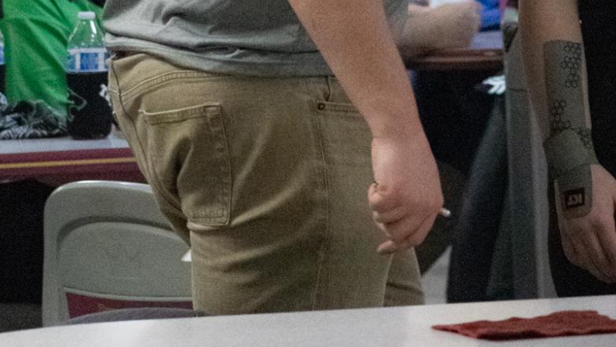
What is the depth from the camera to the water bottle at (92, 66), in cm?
704.0
